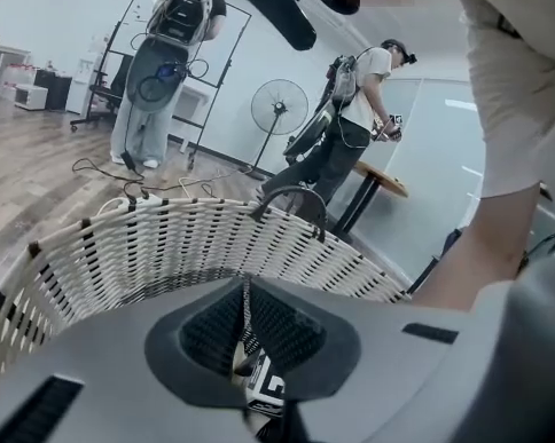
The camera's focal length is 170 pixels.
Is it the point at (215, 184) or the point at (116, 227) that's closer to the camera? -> The point at (116, 227)
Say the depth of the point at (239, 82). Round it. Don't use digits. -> Seven feet
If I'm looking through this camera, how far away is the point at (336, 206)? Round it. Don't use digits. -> Nine feet
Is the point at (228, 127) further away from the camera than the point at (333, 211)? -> No
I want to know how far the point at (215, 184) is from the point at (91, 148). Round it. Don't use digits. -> Four feet
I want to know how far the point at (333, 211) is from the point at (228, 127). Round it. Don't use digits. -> Seven feet
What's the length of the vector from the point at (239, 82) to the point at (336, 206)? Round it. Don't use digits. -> Eight feet
